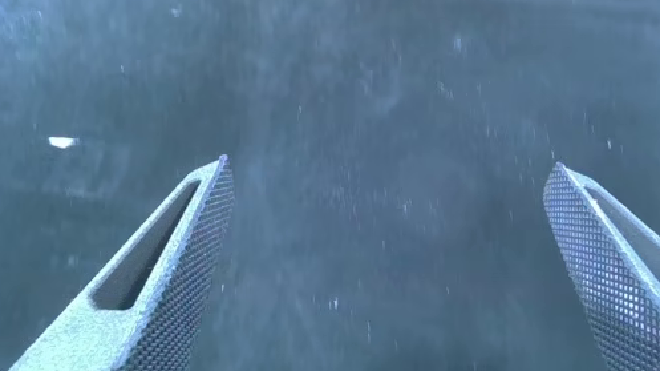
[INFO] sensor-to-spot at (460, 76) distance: 342 mm
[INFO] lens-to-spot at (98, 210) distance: 319 mm
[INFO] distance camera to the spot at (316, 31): 360 mm
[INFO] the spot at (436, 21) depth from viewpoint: 359 mm
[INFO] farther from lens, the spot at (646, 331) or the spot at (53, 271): The spot at (53, 271)
